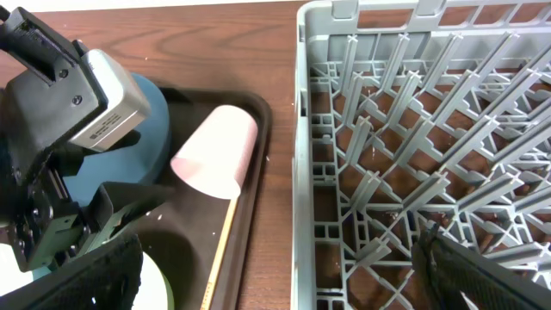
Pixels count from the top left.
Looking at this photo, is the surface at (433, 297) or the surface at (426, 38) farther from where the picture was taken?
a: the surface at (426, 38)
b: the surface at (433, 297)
a
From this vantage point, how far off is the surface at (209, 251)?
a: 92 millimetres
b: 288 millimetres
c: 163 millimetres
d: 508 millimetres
b
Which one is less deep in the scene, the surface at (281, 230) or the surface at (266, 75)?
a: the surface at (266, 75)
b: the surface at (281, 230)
b
